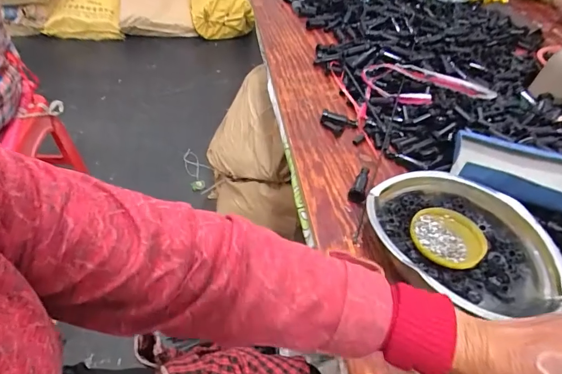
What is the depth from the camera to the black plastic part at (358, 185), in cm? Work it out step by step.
Edge pixels: (364, 166), (355, 204)
Physical span parallel to the image plane ≈ 5.8 cm
Apparent span = √((364 − 355)² + (204 − 166)²) = 39 px
Focal length ≈ 380 px
Depth = focal length × physical span / apparent span = 380 × 5.8 / 39 = 56.5 cm
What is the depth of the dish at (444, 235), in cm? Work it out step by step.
Edge pixels: (410, 239), (487, 239)
Physical span parallel to the image plane ≈ 9.8 cm
Apparent span = 487 − 410 = 77 px
Depth = focal length × physical span / apparent span = 380 × 9.8 / 77 = 48.4 cm
